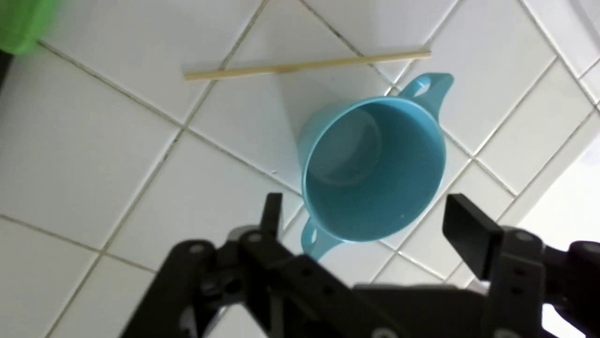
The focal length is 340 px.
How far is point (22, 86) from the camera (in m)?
0.20
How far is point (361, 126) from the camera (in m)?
0.27
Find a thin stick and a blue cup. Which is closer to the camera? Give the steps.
Thin stick: at (286, 68), depth: about 23.9 cm
Blue cup: at (371, 146), depth: about 27.7 cm
Comparison: 23.9 < 27.7
Answer: thin stick
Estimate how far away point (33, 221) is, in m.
0.23
